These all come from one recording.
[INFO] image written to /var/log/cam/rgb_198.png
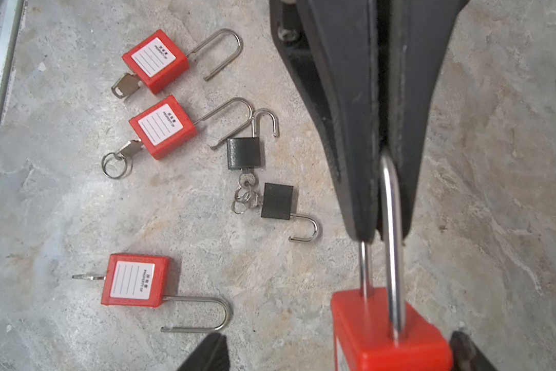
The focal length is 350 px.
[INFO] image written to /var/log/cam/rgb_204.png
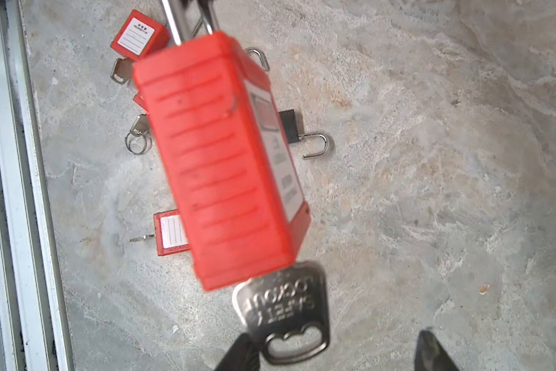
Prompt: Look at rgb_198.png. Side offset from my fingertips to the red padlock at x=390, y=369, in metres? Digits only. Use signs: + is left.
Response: -0.014

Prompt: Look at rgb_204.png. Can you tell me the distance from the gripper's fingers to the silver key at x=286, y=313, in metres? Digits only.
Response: 0.017

